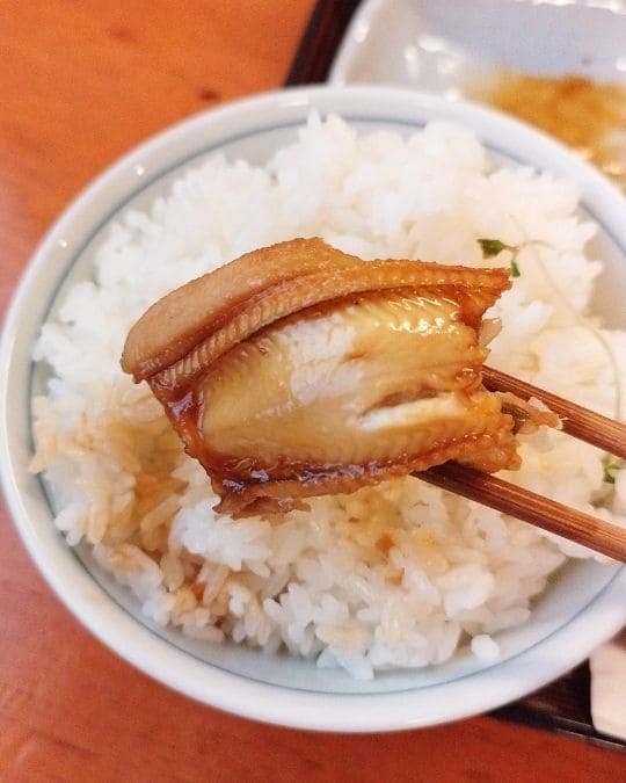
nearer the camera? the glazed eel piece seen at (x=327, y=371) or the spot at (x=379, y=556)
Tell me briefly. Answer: Going with the glazed eel piece seen at (x=327, y=371).
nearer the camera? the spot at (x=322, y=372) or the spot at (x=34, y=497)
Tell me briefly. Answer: Going with the spot at (x=322, y=372).
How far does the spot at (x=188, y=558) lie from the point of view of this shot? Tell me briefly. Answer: I'd say 21 centimeters.
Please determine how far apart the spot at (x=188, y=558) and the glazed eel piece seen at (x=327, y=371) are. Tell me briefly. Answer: Roughly 6 centimeters.
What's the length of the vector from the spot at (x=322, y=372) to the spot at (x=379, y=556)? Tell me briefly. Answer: They're about 5 centimeters apart.
